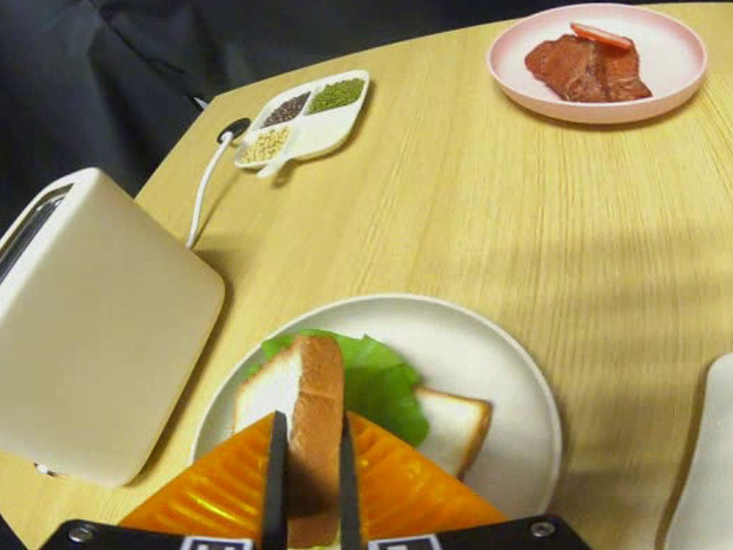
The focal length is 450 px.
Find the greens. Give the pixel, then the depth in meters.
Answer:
[385, 386], 0.222 meters

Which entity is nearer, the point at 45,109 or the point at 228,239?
the point at 228,239

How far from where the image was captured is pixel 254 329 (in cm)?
34.0

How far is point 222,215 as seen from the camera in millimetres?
460

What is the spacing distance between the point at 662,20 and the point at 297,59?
684 mm

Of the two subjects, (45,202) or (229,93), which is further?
(229,93)

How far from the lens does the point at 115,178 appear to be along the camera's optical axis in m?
0.887

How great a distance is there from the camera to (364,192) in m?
0.376

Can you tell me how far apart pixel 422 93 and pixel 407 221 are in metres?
0.193

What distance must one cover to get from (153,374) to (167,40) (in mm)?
889

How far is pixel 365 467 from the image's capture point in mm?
112

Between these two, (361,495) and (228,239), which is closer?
(361,495)

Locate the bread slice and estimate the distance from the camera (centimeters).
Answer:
[301,414], 13.7 centimeters

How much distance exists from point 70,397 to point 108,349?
46 millimetres

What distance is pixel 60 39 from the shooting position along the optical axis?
679mm

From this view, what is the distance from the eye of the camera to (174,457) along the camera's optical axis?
287 mm

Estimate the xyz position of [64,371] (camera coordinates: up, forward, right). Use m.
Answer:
(-0.072, 0.226, -0.178)

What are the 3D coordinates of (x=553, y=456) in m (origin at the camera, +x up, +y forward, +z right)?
(-0.092, 0.175, 0.084)

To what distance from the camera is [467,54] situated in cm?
44.5
